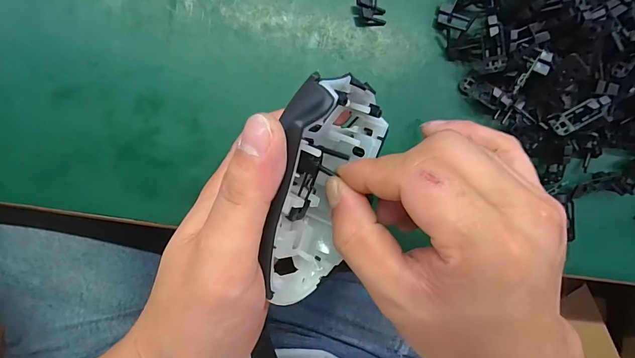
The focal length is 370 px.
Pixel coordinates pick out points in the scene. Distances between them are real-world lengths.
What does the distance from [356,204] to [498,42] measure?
0.204m

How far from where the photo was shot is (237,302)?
0.493ft

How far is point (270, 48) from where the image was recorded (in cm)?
29.1

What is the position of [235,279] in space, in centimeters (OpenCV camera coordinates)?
(-3.3, 4.0, 14.8)

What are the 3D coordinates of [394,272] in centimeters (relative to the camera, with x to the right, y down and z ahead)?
(3.5, 4.3, 16.9)

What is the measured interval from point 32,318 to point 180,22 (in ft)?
0.975

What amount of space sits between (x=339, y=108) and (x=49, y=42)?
22.7cm

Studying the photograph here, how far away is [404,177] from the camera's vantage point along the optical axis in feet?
0.505

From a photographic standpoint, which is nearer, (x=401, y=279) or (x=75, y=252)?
(x=401, y=279)

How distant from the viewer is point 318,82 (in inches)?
6.33

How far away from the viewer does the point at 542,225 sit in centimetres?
14.7

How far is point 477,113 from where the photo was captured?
31.6 cm

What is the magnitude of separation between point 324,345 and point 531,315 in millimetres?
271

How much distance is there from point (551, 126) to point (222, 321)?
29.6cm

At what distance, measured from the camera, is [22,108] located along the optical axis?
0.274m

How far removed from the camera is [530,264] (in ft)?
0.461

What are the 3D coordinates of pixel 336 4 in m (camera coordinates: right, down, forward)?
(0.015, -0.138, 0.295)

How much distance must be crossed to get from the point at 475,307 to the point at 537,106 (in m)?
0.227

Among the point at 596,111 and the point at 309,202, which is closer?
the point at 309,202

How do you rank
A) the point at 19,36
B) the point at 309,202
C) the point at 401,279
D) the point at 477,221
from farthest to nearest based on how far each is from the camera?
1. the point at 19,36
2. the point at 309,202
3. the point at 401,279
4. the point at 477,221

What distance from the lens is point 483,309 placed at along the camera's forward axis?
14.6 cm

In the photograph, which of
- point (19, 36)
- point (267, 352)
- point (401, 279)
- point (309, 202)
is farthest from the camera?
point (267, 352)

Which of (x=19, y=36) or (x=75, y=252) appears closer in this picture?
(x=19, y=36)
